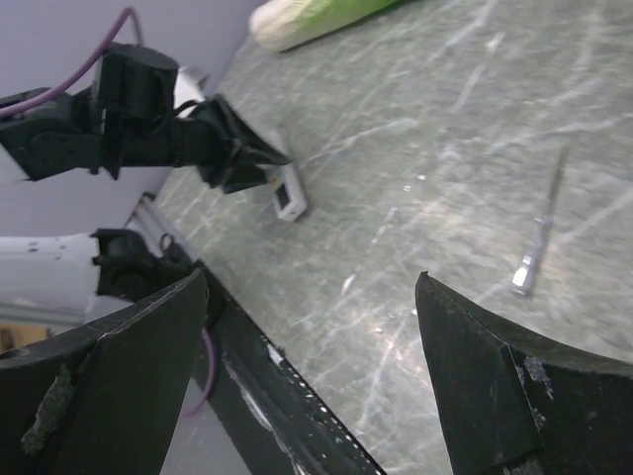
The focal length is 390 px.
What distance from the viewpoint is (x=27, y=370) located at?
0.201ft

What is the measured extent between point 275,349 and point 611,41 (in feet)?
1.497

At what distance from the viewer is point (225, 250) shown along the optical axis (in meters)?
0.586

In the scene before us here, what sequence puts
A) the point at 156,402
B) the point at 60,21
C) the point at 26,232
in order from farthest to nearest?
the point at 26,232 > the point at 60,21 > the point at 156,402

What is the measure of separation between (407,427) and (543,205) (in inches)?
9.00

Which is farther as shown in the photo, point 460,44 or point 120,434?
point 460,44

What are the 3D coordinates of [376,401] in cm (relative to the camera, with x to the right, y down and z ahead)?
(5.0, 15.9, 37.0)

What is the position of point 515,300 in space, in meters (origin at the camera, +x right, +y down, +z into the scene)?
(0.161, 0.054, 0.323)

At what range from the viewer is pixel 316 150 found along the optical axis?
0.526 m

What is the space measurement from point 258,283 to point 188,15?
526mm

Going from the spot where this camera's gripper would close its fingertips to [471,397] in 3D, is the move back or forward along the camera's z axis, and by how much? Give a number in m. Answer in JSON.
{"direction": "back", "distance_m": 0.056}

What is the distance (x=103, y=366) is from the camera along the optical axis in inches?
3.20

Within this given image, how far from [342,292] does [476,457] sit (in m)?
0.341

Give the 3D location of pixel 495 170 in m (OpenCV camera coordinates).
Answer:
(0.163, -0.061, 0.367)

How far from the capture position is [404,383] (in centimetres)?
36.0

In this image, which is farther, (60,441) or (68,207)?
(68,207)

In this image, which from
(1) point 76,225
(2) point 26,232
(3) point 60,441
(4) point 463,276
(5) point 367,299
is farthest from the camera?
(1) point 76,225

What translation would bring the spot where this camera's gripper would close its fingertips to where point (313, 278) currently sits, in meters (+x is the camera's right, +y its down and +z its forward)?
(-0.007, 0.033, 0.316)

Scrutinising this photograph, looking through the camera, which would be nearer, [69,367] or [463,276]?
[69,367]

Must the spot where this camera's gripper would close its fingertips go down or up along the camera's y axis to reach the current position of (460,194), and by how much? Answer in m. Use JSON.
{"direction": "up", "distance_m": 0.059}

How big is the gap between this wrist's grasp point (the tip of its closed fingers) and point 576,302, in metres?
0.251

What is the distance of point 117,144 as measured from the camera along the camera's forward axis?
1.247 feet

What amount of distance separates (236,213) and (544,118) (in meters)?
0.420

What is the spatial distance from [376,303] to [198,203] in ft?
1.321

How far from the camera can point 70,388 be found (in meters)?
0.071

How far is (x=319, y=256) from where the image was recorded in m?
0.468

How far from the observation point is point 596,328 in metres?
0.284
